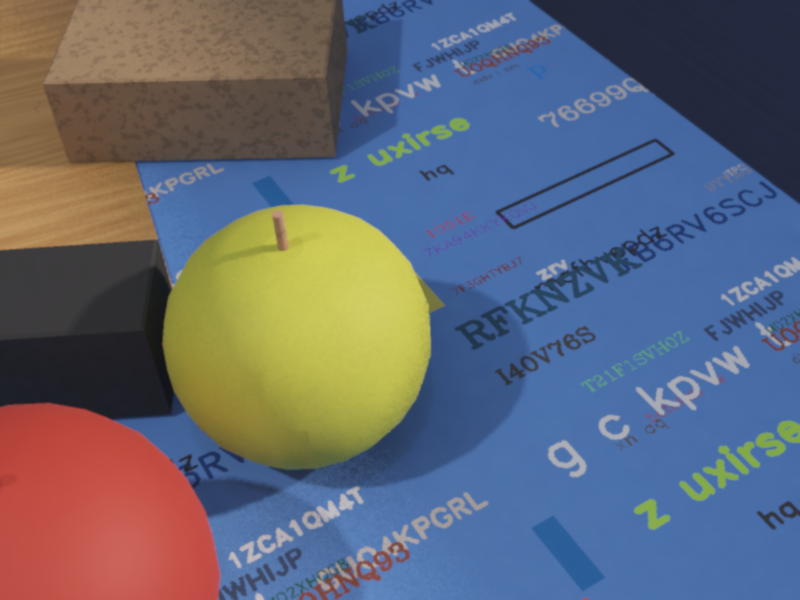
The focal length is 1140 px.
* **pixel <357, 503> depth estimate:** 27.8 centimetres
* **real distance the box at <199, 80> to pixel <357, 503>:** 14.6 centimetres
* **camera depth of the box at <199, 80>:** 34.8 centimetres
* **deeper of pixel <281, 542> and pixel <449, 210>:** pixel <449, 210>
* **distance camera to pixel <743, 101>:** 72.3 centimetres
